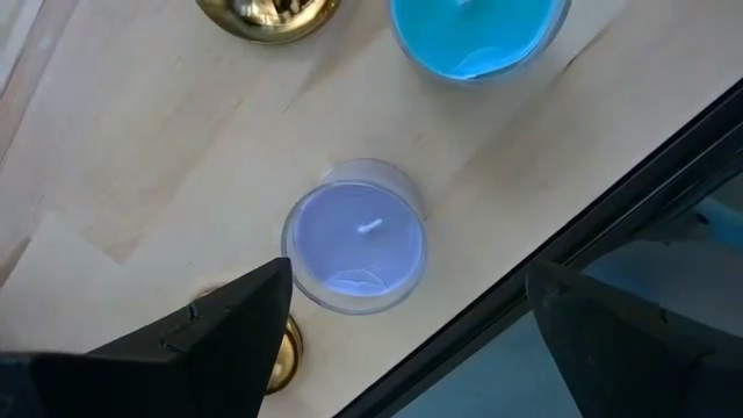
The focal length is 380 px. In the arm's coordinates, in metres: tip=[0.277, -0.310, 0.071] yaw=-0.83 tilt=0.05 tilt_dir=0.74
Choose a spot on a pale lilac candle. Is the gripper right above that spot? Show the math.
Pale lilac candle: pixel (355, 252)
Spot straight below the gripper: (402, 242)
Error right in the image ~ -0.017 m
Error up in the image ~ -0.006 m
Image right, in the arm's axes = (cos(yaw), sin(yaw)) = (cos(-0.83), sin(-0.83)) = (0.675, -0.738)
Image up, in the arm's axes = (-sin(yaw), cos(yaw)) = (0.738, 0.675)
Move = error right * image right + error up * image up = -0.017 * (0.675, -0.738) + (-0.006) * (0.738, 0.675) = (-0.016, 0.008) m
Goal = tip + move = (0.277, -0.310) + (-0.016, 0.008) = (0.261, -0.302) m
Distance to move = sqrt((-0.016)**2 + 0.008**2) = 0.018 m
Lined up (within 0.02 m)? 0.018 < 0.02, so yes
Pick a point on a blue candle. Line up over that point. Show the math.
Blue candle: pixel (478, 33)
Spot straight below the gripper: (402, 242)
Error right in the image ~ 0.022 m
Error up in the image ~ 0.068 m
Image right, in the arm's axes = (cos(yaw), sin(yaw)) = (cos(-0.83), sin(-0.83)) = (0.675, -0.738)
Image up, in the arm's axes = (-sin(yaw), cos(yaw)) = (0.738, 0.675)
Move = error right * image right + error up * image up = 0.022 * (0.675, -0.738) + 0.068 * (0.738, 0.675) = (0.065, 0.030) m
Goal = tip + move = (0.277, -0.310) + (0.065, 0.030) = (0.342, -0.280) m
Distance to move = sqrt(0.065**2 + 0.030**2) = 0.072 m
Already lined up (within 0.02 m)? 0.072 >= 0.02, so no
